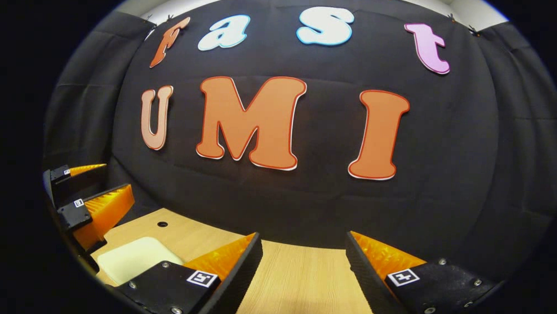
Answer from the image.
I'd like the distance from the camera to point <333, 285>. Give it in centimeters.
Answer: 39.8
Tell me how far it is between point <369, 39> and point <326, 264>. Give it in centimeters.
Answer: 86.5
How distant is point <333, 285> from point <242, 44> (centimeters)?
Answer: 93.7
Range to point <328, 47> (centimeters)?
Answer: 41.6
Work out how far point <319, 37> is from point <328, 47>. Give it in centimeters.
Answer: 5.4
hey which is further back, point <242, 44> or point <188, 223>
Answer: point <188, 223>
